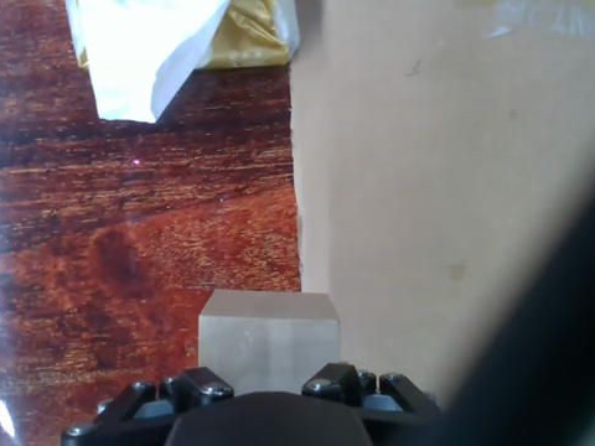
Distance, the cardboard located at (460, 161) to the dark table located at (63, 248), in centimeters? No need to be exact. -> 27cm.
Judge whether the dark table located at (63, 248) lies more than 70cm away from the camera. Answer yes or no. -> No.
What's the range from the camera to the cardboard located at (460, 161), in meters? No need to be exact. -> 0.38m.
